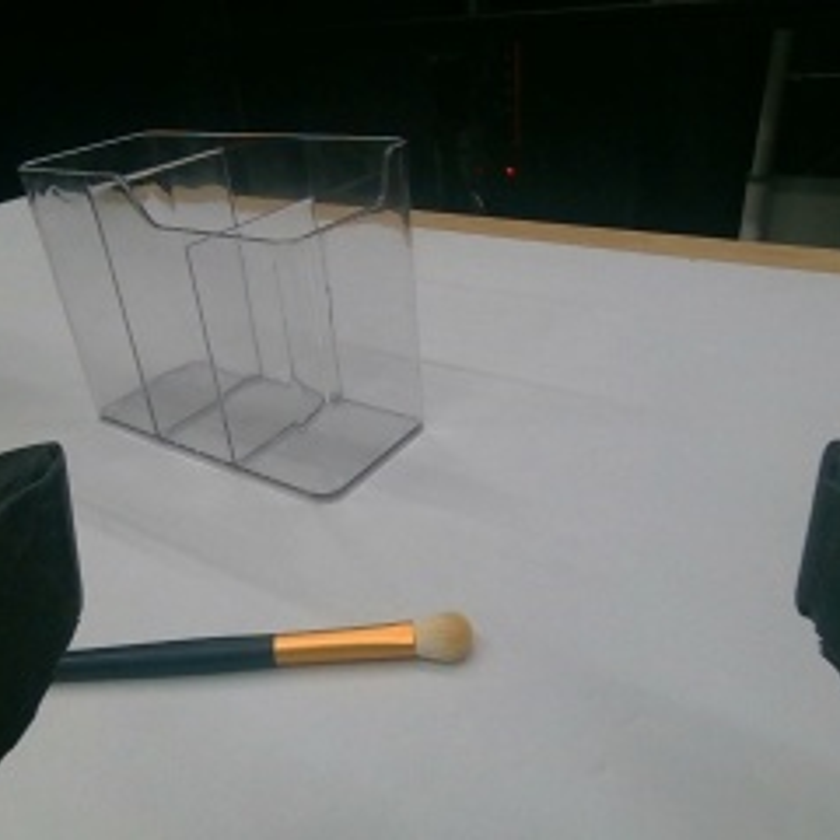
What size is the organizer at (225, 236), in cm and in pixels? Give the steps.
Actual span: about 12.4 cm
Opposite edges: (212, 133), (234, 465)
Apparent span = sqrt((234 - 212)^2 + (465 - 133)^2) = 333 px
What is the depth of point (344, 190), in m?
0.250
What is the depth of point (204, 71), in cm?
145.2
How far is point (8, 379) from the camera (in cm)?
35.7
